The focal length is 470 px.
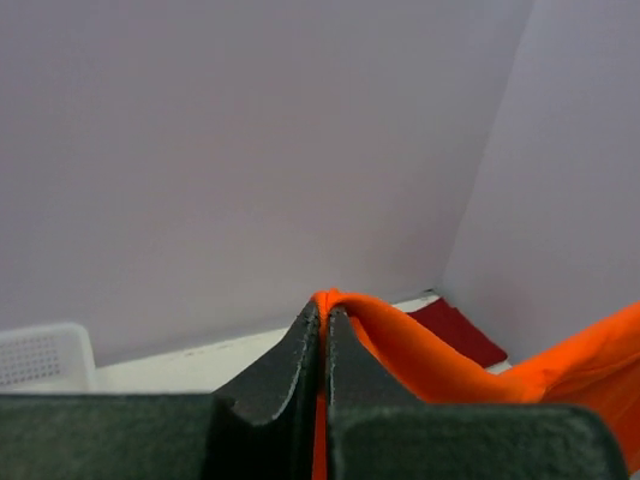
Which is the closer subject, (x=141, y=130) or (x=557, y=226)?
(x=141, y=130)

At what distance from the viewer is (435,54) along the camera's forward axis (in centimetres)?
89.3

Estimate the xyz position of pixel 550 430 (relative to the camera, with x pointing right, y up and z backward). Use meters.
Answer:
(0.016, -0.013, -0.031)

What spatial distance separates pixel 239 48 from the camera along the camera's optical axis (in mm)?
724

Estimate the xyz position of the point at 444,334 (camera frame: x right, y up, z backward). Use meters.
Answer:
(0.300, -0.226, -1.100)

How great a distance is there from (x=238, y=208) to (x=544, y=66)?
26.82 inches

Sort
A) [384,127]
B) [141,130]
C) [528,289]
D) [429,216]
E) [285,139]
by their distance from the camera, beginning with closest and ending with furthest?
[141,130] → [285,139] → [384,127] → [528,289] → [429,216]

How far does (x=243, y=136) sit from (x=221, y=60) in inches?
5.01

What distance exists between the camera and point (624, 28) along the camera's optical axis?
79.5 centimetres

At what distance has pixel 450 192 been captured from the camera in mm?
1129

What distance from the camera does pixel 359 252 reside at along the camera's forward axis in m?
1.087

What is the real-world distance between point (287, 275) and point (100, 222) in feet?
1.281

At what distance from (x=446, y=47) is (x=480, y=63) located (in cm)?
10.8

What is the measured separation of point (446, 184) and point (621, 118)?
0.388 meters

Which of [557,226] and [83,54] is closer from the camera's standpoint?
[83,54]

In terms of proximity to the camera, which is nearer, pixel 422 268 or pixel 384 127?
pixel 384 127

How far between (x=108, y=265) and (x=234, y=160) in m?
0.279

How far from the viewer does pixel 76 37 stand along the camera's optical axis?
62.3 cm

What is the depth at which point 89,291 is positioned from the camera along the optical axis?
2.687 feet

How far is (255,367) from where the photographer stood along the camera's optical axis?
0.090 metres

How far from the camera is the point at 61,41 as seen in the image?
2.032 ft

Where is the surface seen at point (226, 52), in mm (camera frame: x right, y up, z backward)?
(-140, 282, -717)

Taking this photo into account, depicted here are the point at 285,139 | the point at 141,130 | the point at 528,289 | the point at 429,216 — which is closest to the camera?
the point at 141,130
